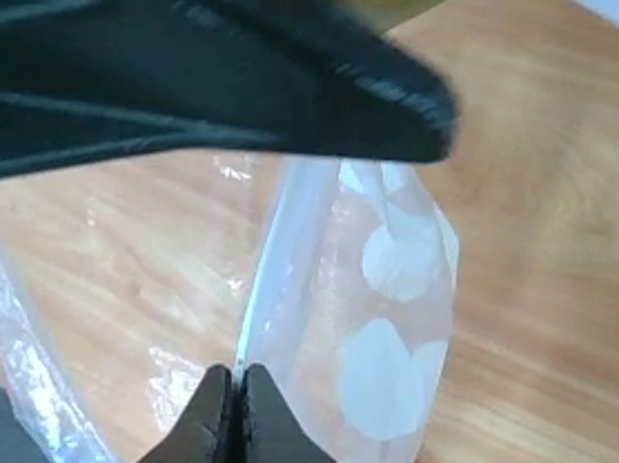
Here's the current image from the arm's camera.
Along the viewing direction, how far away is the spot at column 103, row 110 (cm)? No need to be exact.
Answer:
9 cm.
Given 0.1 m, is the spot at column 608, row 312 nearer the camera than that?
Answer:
No.
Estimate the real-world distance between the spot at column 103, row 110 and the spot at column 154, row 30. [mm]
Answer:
19 mm.
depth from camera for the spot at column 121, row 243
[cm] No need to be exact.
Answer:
38 cm.
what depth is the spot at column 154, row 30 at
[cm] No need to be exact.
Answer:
8 cm.
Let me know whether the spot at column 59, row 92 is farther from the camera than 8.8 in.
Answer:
No.
